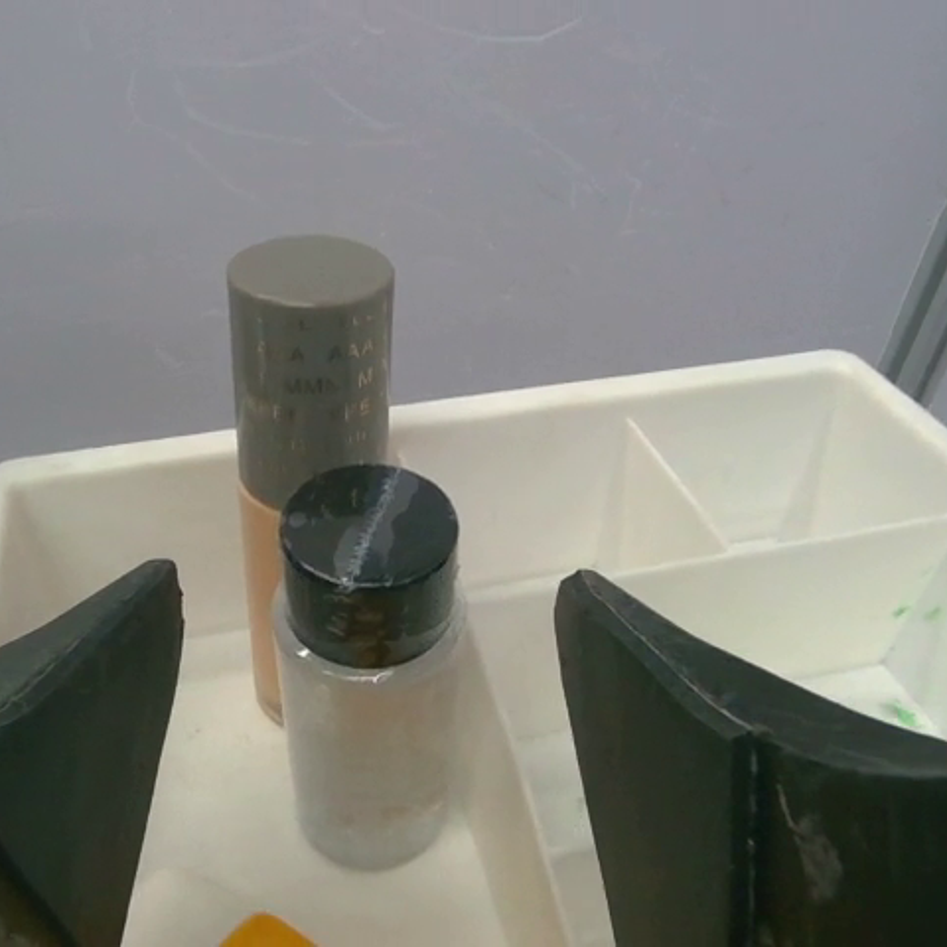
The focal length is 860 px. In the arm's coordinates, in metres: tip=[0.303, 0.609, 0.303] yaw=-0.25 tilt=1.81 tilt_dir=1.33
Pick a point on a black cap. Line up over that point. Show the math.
Black cap: pixel (365, 531)
Spot straight below the gripper: (364, 587)
Gap right in the picture ≈ -0.001 m
Gap up in the picture ≈ -0.005 m (as if seen from straight overhead; perspective puts the point's pixel above the landing spot)
Picture right, in the arm's axes = (cos(yaw), sin(yaw)) = (cos(-0.25), sin(-0.25)) = (0.969, -0.247)
Picture up, in the arm's axes = (-sin(yaw), cos(yaw)) = (0.247, 0.969)
Move = gap right × picture right + gap up × picture up = -0.001 × (0.969, -0.247) + (-0.005) × (0.247, 0.969) = (-0.002, -0.005) m
New position = tip + move = (0.303, 0.609) + (-0.002, -0.005) = (0.301, 0.604) m
Distance to move = √((-0.002)² + (-0.005)²) = 0.005 m
Lined up already (within 0.02 m)? 0.005 < 0.02, so yes
